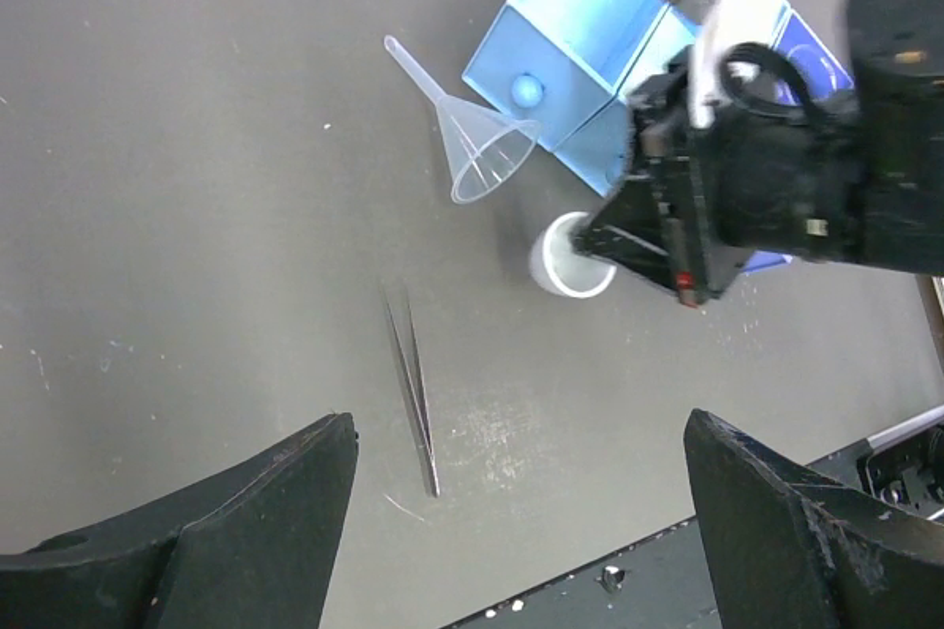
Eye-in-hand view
Q: To center the gripper on the light blue compartment box at (560, 48), go left or right?
A: right
Q: Along the tool's pointing axis, how far past the tip is the light blue compartment box at (560, 48)? In m, please. Digits only.
A: 0.248
